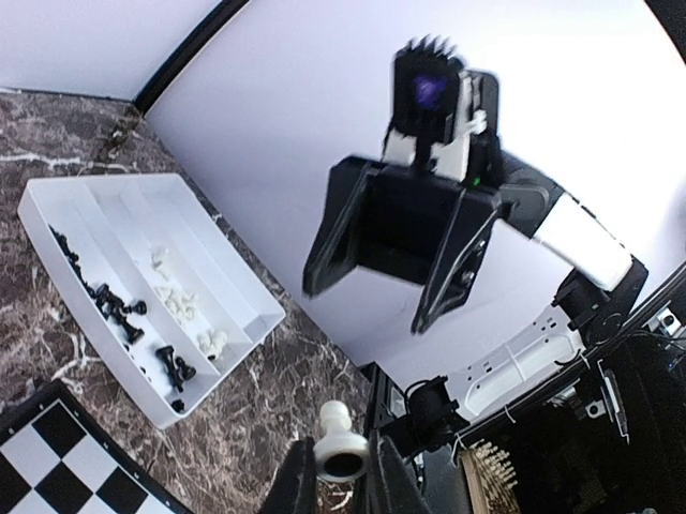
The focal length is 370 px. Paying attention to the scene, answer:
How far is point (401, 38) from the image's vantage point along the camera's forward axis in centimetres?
56.6

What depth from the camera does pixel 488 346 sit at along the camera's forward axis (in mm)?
680

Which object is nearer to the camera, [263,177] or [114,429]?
[114,429]

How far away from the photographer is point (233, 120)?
650 millimetres

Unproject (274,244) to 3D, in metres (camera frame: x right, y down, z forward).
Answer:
(-0.112, -0.027, 0.696)

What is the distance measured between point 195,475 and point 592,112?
0.804 metres

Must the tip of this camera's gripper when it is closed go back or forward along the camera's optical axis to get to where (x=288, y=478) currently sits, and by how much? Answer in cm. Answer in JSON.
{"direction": "back", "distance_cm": 2.2}

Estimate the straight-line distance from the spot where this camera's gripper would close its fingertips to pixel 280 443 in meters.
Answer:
0.330

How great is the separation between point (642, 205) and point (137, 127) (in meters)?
0.973

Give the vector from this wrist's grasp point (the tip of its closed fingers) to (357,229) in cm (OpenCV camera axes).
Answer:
(1.1, -7.1, 12.3)

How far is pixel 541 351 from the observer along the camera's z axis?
0.408 metres

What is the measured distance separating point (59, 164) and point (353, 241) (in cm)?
38.4

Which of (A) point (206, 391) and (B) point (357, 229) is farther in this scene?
(A) point (206, 391)

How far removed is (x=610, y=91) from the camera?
0.511 meters

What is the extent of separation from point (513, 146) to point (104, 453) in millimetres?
702

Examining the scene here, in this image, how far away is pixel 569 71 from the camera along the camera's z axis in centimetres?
52.1

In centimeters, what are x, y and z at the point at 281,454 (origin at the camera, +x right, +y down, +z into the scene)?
(-5.8, 21.7, 36.6)

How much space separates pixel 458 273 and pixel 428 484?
529 mm

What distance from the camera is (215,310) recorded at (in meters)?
0.412

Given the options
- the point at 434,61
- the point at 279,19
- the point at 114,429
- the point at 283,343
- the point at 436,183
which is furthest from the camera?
the point at 279,19

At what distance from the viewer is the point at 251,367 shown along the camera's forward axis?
0.430 m

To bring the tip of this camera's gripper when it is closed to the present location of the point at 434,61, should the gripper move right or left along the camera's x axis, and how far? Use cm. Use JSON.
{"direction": "right", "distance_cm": 4.4}

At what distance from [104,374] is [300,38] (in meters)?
0.619

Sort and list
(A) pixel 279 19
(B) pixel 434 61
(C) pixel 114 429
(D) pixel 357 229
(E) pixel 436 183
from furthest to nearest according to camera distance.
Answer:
1. (A) pixel 279 19
2. (C) pixel 114 429
3. (D) pixel 357 229
4. (E) pixel 436 183
5. (B) pixel 434 61

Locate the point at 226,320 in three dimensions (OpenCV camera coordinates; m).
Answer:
(-0.124, 0.072, 0.411)

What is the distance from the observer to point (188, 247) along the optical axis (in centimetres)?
47.7

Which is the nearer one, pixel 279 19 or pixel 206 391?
pixel 206 391
